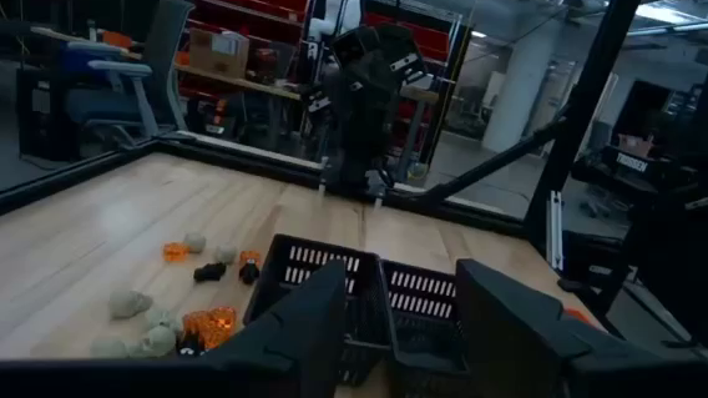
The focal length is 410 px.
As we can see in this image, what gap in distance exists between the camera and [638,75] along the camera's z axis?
423.4 cm

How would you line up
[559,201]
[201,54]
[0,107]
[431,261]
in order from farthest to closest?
[0,107], [201,54], [559,201], [431,261]

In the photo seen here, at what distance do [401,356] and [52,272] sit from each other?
32.3 centimetres

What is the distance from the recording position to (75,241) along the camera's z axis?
427mm

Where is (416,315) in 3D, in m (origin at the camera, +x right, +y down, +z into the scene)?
(0.069, 0.127, 0.436)

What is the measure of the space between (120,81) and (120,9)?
1832 millimetres

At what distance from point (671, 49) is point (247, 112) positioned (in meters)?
4.414

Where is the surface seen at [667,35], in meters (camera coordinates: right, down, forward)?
(3.292, -1.717, 4.097)

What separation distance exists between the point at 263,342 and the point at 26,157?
10.427 ft

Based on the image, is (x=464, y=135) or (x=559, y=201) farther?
(x=464, y=135)

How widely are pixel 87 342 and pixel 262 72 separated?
2763 millimetres

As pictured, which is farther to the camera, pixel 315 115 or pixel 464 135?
pixel 464 135

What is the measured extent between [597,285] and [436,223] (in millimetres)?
359

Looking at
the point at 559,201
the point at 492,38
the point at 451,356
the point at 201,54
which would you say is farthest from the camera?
the point at 492,38

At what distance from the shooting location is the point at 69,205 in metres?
0.494

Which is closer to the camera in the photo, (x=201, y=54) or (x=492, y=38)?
(x=201, y=54)

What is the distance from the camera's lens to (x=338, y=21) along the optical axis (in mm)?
2274

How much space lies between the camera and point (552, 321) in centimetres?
6.8

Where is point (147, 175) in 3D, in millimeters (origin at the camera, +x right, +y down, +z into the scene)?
(-319, -36, 639)

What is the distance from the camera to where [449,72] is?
3.498 m

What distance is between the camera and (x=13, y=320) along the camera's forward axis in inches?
12.32

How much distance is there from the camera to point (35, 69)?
2614 millimetres

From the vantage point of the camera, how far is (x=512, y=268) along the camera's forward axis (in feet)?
2.067
